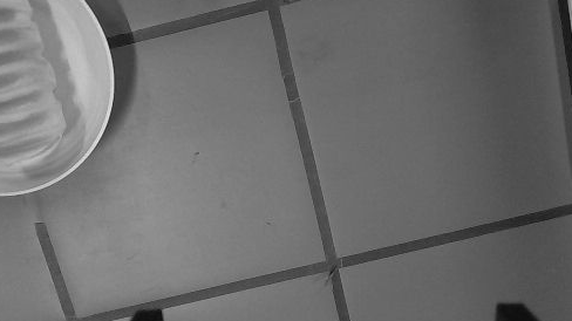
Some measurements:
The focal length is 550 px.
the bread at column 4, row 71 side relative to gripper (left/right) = left
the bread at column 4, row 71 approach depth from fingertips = 27.0 centimeters
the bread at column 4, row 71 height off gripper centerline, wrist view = up by 6.9 centimeters
